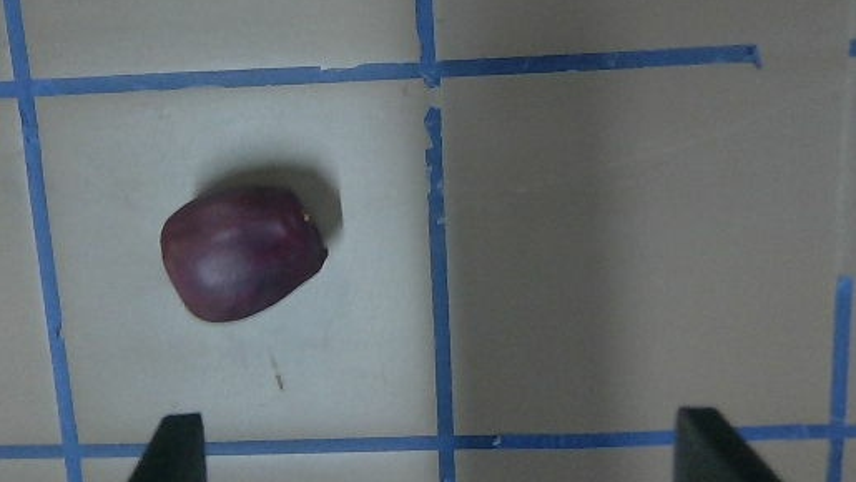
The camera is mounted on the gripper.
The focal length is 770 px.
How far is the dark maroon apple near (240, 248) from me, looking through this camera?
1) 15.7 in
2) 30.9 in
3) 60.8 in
1)
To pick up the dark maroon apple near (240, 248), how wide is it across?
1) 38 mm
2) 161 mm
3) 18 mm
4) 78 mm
4)
